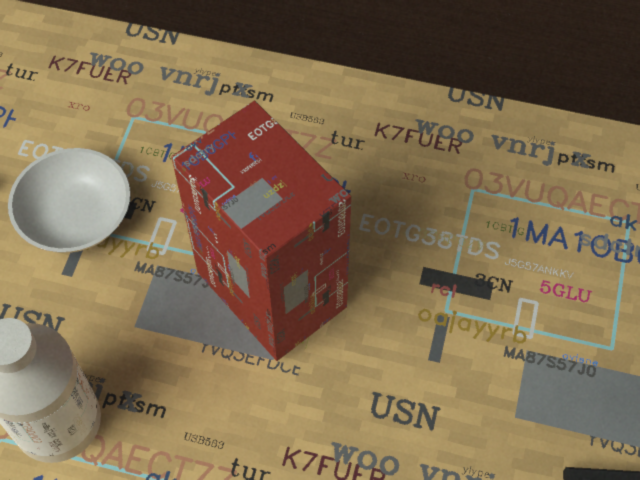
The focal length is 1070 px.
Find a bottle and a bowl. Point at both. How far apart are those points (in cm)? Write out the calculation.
Bottle: at (44, 393), depth: about 65.3 cm
Bowl: at (69, 200), depth: about 83.5 cm
Offset across the image: about 12.7 cm
Depth offset = 83.5 - 65.3 = 18.2 cm
Distance = sqrt(offset across the image^2 + depth offset^2) = sqrt(12.7^2 + 18.2^2) = 22.2 cm
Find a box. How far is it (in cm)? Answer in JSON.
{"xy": [266, 227], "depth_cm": 64.3}
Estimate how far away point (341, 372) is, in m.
0.769
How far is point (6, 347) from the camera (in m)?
0.630
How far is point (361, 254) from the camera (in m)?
0.815
